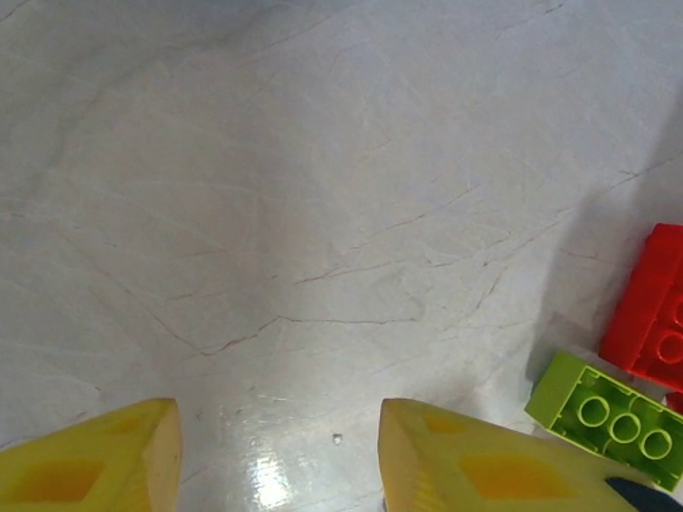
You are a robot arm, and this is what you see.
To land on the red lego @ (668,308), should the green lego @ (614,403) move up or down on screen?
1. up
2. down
1.
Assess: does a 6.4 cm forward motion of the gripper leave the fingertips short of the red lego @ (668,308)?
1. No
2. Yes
2.
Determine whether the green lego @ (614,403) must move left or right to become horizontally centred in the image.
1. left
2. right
1.
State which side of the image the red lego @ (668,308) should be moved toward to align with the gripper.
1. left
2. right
1.
